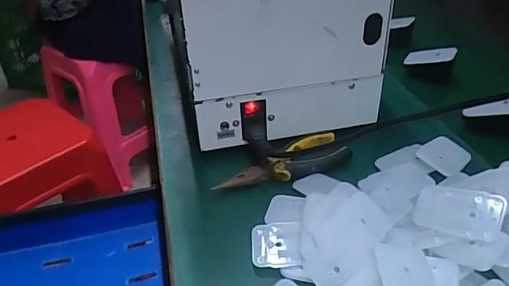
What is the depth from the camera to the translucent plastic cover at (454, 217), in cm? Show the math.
Edges: (417, 200), (503, 220)
Physical size across the view ≈ 7.7 cm
Apparent size = √((503 − 417)² + (220 − 200)²) = 88 px
Focal length ≈ 450 px
Depth = focal length × physical size ÷ apparent size = 450 × 7.7 ÷ 88 = 39.4 cm
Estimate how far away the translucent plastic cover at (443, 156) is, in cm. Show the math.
Edges: (421, 145), (460, 172)
Physical size across the view ≈ 5.1 cm
Apparent size = √((460 − 421)² + (172 − 145)²) = 47 px
Depth = focal length × physical size ÷ apparent size = 450 × 5.1 ÷ 47 = 48.8 cm
